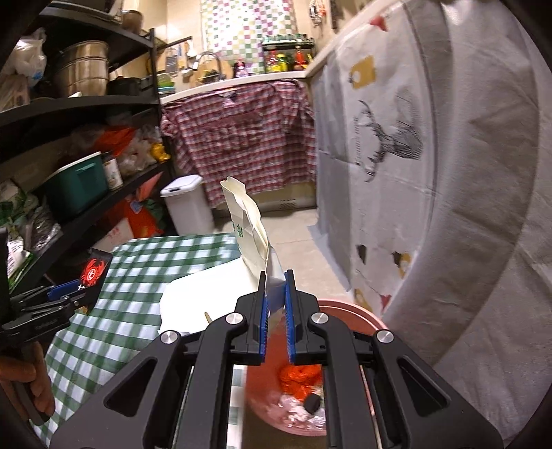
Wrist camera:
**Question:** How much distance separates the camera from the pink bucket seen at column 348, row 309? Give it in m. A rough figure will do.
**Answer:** 0.35m.

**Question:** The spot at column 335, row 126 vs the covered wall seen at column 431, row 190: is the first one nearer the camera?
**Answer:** No.

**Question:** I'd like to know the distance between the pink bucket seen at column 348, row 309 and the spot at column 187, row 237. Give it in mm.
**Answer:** 457mm.

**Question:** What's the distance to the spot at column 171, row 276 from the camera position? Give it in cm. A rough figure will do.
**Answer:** 42cm.

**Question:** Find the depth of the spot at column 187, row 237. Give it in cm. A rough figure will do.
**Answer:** 57cm.

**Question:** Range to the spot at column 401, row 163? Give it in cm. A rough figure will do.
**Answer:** 31cm.

